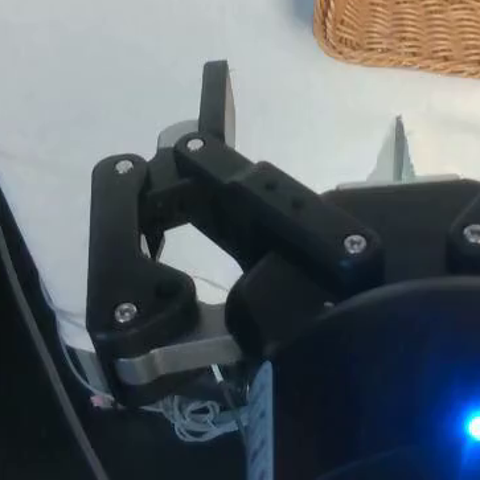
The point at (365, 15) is three centimetres above the work surface.
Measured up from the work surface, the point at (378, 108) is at zero centimetres.
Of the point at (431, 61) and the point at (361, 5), the point at (361, 5) is lower.
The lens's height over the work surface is fifty-two centimetres.
